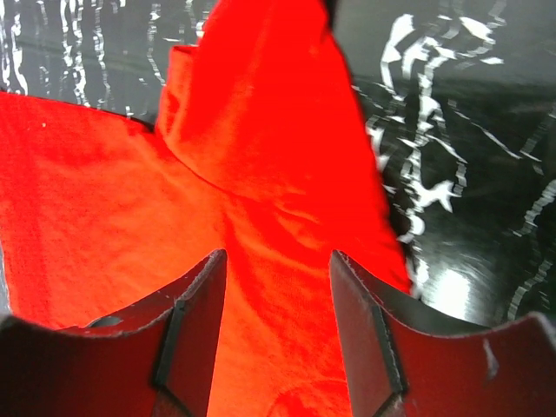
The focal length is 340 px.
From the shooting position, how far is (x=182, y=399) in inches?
3.28

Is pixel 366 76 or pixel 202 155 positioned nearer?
pixel 366 76

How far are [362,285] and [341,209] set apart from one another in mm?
101

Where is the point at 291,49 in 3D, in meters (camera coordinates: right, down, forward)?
(0.006, -0.094, 0.195)

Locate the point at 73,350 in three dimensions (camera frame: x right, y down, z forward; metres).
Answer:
(-0.027, 0.018, 0.044)

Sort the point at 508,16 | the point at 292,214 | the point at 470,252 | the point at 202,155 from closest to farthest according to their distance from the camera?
1. the point at 508,16
2. the point at 470,252
3. the point at 292,214
4. the point at 202,155

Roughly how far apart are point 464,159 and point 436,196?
22mm

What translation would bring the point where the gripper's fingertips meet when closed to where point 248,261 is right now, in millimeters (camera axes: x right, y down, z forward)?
(-22, 16, 98)

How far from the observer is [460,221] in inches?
6.59

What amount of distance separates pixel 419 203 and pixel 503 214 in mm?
38

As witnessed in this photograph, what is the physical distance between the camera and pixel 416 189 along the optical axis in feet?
0.578

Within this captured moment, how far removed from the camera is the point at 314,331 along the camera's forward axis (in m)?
0.227

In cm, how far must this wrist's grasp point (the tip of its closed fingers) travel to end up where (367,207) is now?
6.8

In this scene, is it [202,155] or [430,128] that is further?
[202,155]

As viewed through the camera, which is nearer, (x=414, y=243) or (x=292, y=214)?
(x=414, y=243)

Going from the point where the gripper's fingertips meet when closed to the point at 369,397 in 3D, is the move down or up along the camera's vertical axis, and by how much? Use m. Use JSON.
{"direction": "down", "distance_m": 0.028}

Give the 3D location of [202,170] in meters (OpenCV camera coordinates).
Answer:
(-0.058, -0.031, 0.252)

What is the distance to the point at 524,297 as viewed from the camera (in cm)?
15.8

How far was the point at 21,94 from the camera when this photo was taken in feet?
1.354

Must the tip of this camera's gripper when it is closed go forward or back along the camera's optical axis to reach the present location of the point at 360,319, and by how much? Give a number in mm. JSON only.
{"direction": "back", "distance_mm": 55}

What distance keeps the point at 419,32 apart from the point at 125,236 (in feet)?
0.995

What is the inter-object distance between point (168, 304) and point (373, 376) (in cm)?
5.4

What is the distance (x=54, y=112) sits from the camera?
0.373 m

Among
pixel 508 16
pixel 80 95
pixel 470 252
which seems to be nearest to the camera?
pixel 508 16

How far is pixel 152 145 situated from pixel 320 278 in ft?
0.580

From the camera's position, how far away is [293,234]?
0.719 feet

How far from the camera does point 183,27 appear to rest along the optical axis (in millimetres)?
245
